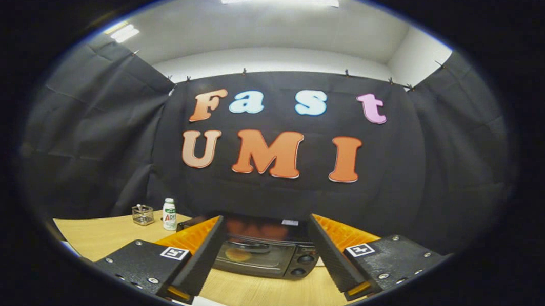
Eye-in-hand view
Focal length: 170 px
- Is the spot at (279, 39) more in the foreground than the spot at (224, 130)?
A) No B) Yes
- A) No
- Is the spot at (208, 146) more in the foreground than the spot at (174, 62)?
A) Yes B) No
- A) Yes
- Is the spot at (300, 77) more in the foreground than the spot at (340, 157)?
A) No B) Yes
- A) No
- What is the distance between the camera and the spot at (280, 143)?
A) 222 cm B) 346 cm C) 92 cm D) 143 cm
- C) 92 cm
